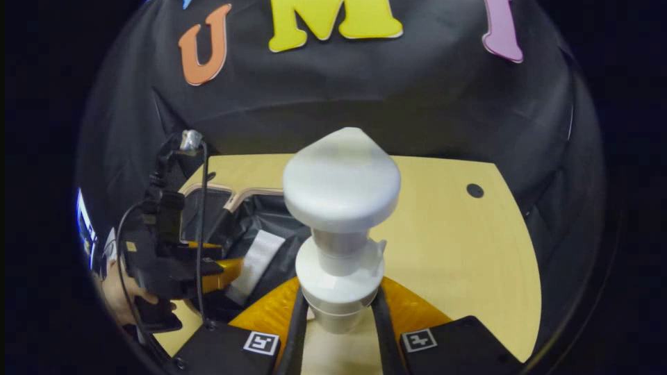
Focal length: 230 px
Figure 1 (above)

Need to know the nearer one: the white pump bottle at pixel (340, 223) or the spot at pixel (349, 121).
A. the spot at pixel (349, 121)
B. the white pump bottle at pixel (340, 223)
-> B. the white pump bottle at pixel (340, 223)
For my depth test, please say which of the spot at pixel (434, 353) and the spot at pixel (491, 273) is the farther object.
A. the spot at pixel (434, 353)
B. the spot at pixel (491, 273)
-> B. the spot at pixel (491, 273)
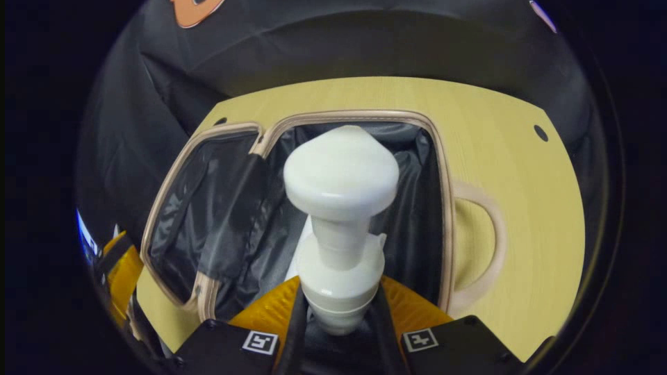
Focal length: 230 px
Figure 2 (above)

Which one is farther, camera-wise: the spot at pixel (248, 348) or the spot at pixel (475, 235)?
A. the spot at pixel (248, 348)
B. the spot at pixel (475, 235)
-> B. the spot at pixel (475, 235)
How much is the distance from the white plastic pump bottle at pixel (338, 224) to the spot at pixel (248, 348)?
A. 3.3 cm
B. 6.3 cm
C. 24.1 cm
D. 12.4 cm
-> B. 6.3 cm
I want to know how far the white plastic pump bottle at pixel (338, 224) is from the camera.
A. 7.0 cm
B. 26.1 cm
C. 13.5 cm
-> A. 7.0 cm
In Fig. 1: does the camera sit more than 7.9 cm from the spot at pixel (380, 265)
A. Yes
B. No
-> A. Yes
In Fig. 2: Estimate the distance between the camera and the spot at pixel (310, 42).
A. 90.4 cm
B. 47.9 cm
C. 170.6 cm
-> B. 47.9 cm
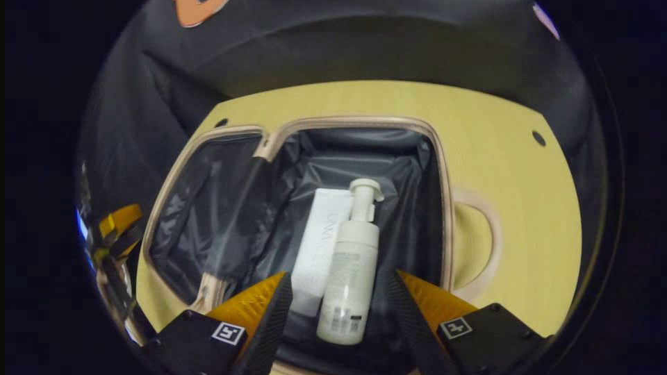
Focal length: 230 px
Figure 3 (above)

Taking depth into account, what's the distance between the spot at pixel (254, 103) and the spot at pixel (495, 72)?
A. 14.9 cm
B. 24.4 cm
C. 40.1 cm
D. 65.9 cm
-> D. 65.9 cm
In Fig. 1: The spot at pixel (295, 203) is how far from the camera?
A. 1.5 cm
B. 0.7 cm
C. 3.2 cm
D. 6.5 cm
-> D. 6.5 cm
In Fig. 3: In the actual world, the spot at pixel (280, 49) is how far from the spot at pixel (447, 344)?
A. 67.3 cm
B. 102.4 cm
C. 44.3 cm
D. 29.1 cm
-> A. 67.3 cm
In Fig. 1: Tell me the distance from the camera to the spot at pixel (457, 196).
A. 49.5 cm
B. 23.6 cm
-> A. 49.5 cm
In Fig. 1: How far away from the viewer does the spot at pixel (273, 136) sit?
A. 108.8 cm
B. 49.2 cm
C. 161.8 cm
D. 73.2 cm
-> D. 73.2 cm
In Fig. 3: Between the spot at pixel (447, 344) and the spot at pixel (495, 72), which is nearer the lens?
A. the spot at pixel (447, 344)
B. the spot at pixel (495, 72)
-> A. the spot at pixel (447, 344)
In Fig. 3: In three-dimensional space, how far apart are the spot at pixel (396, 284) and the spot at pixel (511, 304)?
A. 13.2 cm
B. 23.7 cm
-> B. 23.7 cm
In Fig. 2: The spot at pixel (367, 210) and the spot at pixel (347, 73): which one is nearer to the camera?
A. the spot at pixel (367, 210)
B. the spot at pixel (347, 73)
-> A. the spot at pixel (367, 210)
